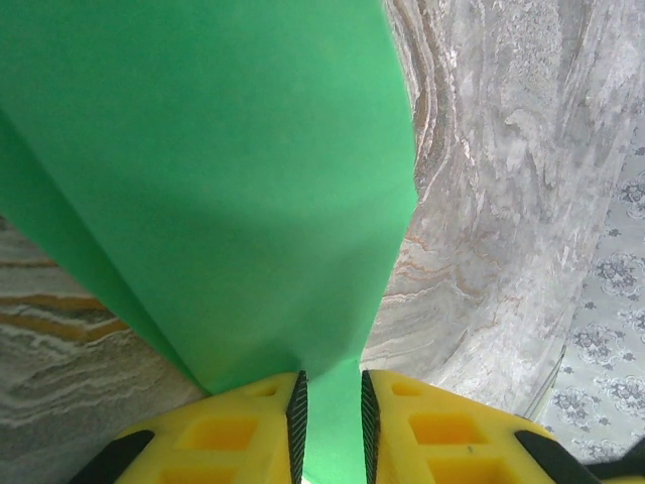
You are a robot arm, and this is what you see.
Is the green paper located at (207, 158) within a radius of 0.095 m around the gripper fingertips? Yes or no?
yes

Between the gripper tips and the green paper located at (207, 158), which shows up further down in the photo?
the gripper tips

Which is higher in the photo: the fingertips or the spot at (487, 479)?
the fingertips

